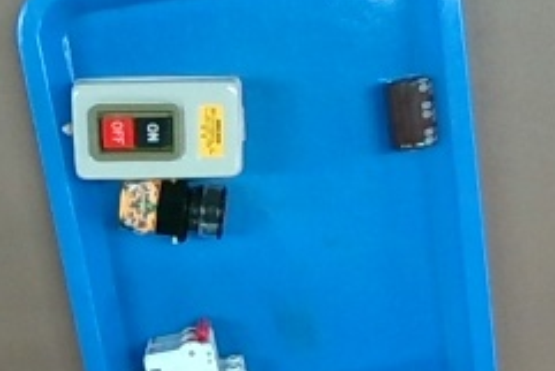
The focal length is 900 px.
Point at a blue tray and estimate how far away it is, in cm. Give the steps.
Pixel: (341, 282)
Opposite edges: (57, 235), (478, 170)
Size in pixels = √((478 - 57)² + (235 - 170)²) = 426 px
Actual size ≈ 26.4 cm
Depth = focal length × actual size / size in pixels = 900 × 26.4 / 426 = 55.8 cm
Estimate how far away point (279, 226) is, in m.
0.59
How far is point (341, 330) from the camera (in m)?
0.60
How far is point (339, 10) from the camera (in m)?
0.56
